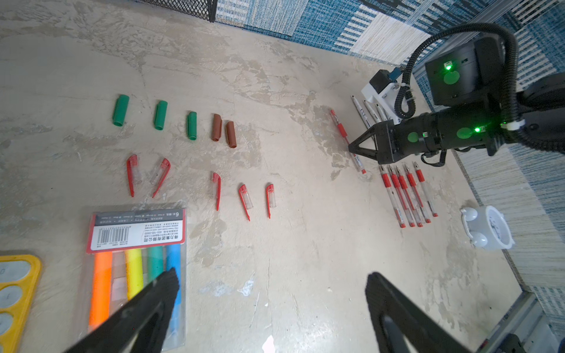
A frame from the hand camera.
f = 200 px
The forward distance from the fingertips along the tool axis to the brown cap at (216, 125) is 252 mm.
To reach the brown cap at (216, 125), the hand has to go left.
